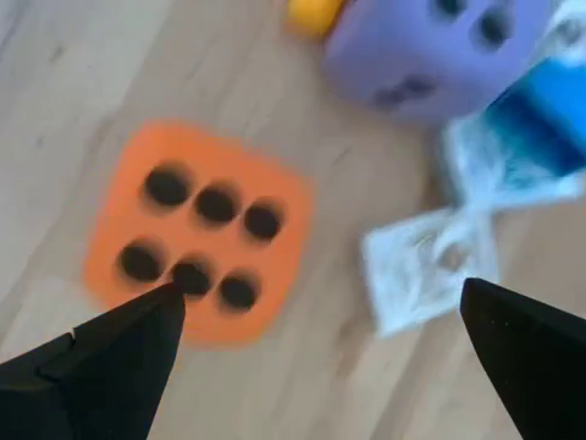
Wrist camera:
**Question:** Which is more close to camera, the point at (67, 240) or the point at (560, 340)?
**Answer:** The point at (560, 340)

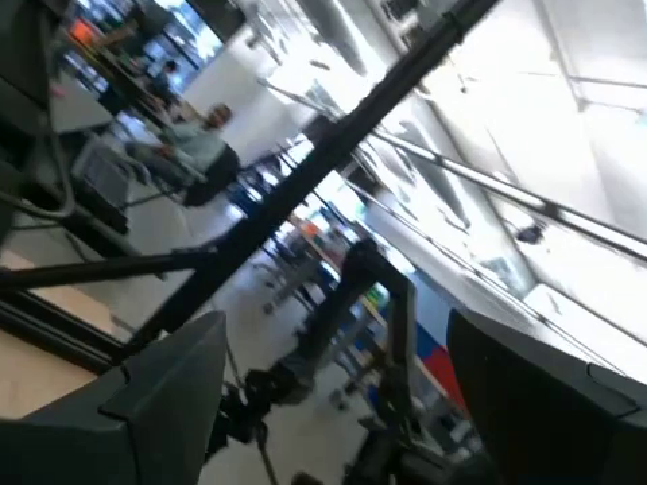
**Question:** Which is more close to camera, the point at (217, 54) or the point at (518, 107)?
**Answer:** The point at (518, 107)

